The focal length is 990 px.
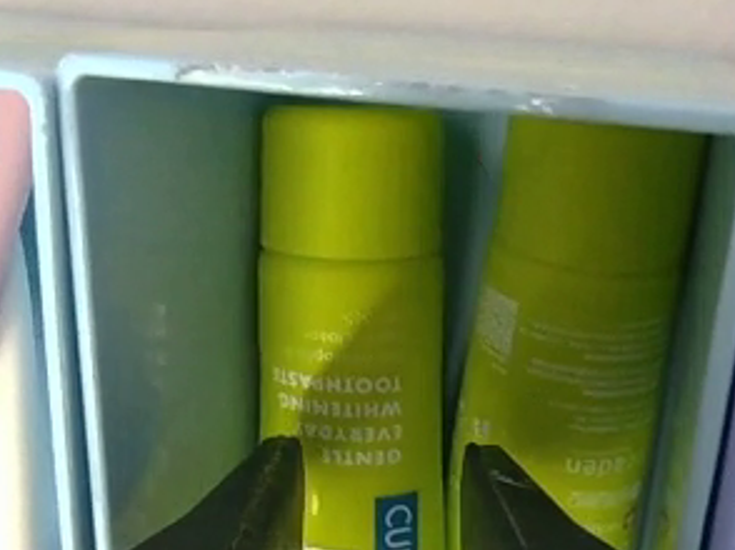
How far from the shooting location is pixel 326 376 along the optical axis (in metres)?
0.144

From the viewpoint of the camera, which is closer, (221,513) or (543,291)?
(221,513)

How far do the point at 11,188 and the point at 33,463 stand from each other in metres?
0.048

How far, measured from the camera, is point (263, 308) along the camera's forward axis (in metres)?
0.149

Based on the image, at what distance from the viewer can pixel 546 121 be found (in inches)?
5.28

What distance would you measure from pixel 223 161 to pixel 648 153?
0.190 feet

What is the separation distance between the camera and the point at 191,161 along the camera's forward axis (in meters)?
0.131

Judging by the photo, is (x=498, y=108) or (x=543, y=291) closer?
(x=498, y=108)

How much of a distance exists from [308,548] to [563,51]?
0.087 meters

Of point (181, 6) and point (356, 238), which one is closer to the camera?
point (356, 238)

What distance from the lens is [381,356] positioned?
143 mm

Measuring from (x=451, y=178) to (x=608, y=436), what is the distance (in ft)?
0.151

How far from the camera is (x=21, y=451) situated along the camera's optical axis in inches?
6.78

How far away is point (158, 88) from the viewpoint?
0.121 metres

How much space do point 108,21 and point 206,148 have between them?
0.190 feet

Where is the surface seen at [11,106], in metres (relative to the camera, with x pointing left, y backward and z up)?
(0.057, -0.162, 0.027)

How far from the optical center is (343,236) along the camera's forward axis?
139 mm

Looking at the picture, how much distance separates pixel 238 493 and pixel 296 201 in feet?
0.144

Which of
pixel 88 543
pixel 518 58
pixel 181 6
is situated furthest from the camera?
pixel 181 6

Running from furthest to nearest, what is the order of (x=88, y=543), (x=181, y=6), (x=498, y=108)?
(x=181, y=6) → (x=88, y=543) → (x=498, y=108)

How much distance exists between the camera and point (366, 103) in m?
0.137

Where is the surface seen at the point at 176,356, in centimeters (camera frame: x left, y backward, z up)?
(2.6, -13.6, -1.1)

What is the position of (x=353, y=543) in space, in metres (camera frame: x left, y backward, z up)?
(0.002, -0.148, -0.041)
